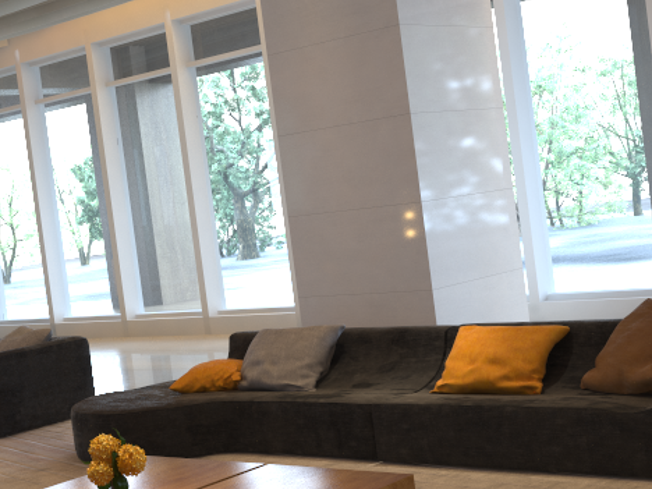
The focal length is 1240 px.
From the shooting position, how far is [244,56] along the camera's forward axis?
13186 mm

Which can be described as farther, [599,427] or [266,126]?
[266,126]

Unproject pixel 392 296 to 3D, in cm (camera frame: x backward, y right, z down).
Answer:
(-898, 47, 37)

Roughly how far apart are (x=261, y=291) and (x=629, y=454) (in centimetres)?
830

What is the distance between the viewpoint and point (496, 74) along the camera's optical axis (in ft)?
31.6

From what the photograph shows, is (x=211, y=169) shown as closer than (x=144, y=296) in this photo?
Yes

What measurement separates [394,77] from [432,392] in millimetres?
3049

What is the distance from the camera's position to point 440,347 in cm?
679

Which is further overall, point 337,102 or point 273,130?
point 273,130

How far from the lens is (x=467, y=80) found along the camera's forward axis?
9.30 meters

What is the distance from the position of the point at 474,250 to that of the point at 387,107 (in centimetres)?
126

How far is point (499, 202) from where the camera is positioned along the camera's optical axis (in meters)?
9.52

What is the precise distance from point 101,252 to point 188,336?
6.50ft

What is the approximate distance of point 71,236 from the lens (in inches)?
604

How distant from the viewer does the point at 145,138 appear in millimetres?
14293

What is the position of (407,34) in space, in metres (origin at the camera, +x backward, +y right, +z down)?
(-8.75, 0.57, -1.48)

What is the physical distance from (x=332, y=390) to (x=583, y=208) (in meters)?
4.75

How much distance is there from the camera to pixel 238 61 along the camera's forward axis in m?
13.2

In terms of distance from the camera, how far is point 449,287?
351 inches

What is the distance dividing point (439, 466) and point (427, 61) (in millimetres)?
3724

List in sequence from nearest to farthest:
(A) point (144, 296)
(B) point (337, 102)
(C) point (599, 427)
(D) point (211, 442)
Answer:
(C) point (599, 427) → (D) point (211, 442) → (B) point (337, 102) → (A) point (144, 296)

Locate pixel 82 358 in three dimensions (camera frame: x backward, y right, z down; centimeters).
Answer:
(-889, -177, 83)

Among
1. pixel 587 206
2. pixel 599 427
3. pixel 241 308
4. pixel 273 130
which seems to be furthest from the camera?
pixel 241 308
